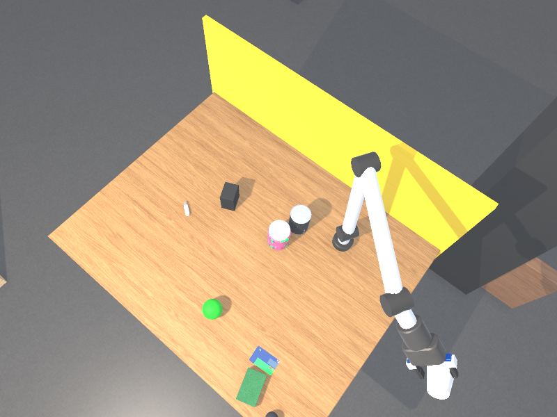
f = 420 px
Of the jar at pixel <278, 235> and the cup at pixel <438, 381>, which sits deeper in the scene? Answer: the jar
From where this photo was taken, how far away is the can at pixel <299, 219>? [meters] Roughly is fine. Answer: approx. 1.5 m
Relative to the camera, is the point at <254, 385> nearer than the box at pixel <230, 196>? (yes/no) Answer: yes
